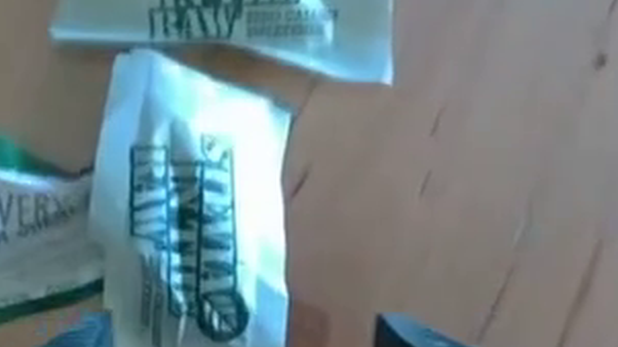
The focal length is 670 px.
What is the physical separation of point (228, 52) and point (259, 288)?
4.6 centimetres

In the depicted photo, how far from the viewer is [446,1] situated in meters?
0.135

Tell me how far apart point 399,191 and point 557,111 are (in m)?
0.034

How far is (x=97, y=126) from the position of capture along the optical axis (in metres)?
0.119

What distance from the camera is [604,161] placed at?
13.7 centimetres

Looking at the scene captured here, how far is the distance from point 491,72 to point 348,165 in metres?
0.033

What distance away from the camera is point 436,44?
0.134m

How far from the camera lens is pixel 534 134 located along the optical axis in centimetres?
13.5

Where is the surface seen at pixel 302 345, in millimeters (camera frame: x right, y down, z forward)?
(-1, 32, 121)

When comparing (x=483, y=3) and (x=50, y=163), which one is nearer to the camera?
(x=50, y=163)

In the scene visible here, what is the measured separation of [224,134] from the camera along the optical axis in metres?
0.107

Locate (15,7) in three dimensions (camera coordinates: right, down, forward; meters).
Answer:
(-0.055, -0.031, 0.119)

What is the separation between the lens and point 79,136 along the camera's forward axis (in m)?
0.118

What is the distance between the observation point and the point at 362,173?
127 millimetres

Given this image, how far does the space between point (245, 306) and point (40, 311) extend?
3.9cm

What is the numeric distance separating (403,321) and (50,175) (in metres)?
0.065

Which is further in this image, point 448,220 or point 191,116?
point 448,220

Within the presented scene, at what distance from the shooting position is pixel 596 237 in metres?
0.134

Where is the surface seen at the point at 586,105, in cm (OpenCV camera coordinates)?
(5.1, -1.2, 13.8)

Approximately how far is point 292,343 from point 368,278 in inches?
0.73

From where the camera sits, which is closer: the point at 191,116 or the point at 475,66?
the point at 191,116
